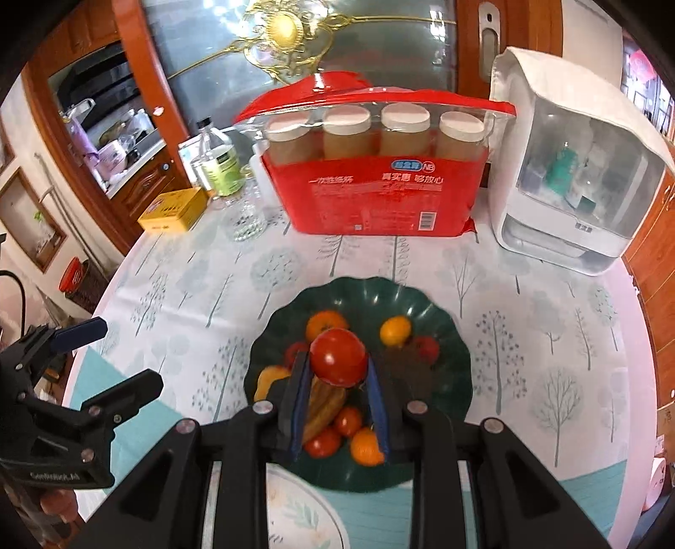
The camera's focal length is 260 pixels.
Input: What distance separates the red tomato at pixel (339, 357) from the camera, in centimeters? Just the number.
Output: 11.0
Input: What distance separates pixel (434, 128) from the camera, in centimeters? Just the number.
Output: 23.2
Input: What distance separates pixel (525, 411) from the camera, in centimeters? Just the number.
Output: 21.2
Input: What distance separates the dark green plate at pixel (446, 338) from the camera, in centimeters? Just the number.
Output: 26.1
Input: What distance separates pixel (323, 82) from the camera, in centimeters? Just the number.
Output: 22.8
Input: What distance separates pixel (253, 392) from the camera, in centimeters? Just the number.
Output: 25.1
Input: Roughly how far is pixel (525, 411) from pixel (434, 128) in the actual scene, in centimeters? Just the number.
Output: 33.7
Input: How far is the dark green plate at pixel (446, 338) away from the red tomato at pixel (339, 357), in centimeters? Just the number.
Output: 19.3
